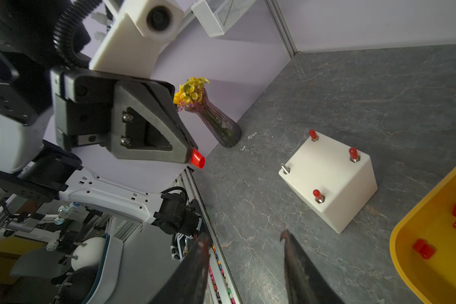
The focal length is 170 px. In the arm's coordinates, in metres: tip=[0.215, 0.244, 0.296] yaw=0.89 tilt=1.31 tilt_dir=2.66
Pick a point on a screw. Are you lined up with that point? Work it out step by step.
Screw: at (127, 116)
Spot straight below the gripper: (351, 300)
Offset right in the image ≈ -0.059 m
Offset up in the image ≈ 0.074 m
Image right, in the arm's axes = (cos(yaw), sin(yaw)) = (cos(0.89), sin(0.89)) = (0.629, 0.777)
Image up, in the arm's axes = (-sin(yaw), cos(yaw)) = (-0.777, 0.629)
Move = offset right × image right + offset up × image up = -0.059 × (0.629, 0.777) + 0.074 × (-0.777, 0.629) = (-0.095, 0.001) m
New position = tip + move = (0.215, 0.244) + (-0.095, 0.001) = (0.120, 0.245) m
Distance to move = √((-0.095)² + 0.001²) = 0.095 m
Lined up (within 0.02 m)? 0.095 ≥ 0.02, so no
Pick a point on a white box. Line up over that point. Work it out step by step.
White box: at (323, 169)
Spot straight below the gripper: (351, 300)
Offset right in the image ≈ 0.037 m (measured parallel to the ground, though from here the point appears left of the landing spot)
Offset up in the image ≈ 0.146 m
Image right, in the arm's axes = (cos(yaw), sin(yaw)) = (cos(0.89), sin(0.89)) = (0.629, 0.777)
Image up, in the arm's axes = (-sin(yaw), cos(yaw)) = (-0.777, 0.629)
Move = offset right × image right + offset up × image up = 0.037 × (0.629, 0.777) + 0.146 × (-0.777, 0.629) = (-0.090, 0.121) m
New position = tip + move = (0.215, 0.244) + (-0.090, 0.121) = (0.125, 0.365) m
Distance to move = √((-0.090)² + 0.121²) = 0.151 m
Lined up to begin with (within 0.02 m)? 0.151 ≥ 0.02, so no
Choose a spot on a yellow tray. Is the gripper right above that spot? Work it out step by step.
Yellow tray: at (446, 279)
Spot straight below the gripper: (351, 300)
Offset right in the image ≈ 0.120 m
Offset up in the image ≈ 0.014 m
Image right, in the arm's axes = (cos(yaw), sin(yaw)) = (cos(0.89), sin(0.89)) = (0.629, 0.777)
Image up, in the arm's axes = (-sin(yaw), cos(yaw)) = (-0.777, 0.629)
Move = offset right × image right + offset up × image up = 0.120 × (0.629, 0.777) + 0.014 × (-0.777, 0.629) = (0.065, 0.102) m
New position = tip + move = (0.215, 0.244) + (0.065, 0.102) = (0.280, 0.346) m
Distance to move = √(0.065² + 0.102²) = 0.121 m
Lined up (within 0.02 m)? 0.121 ≥ 0.02, so no
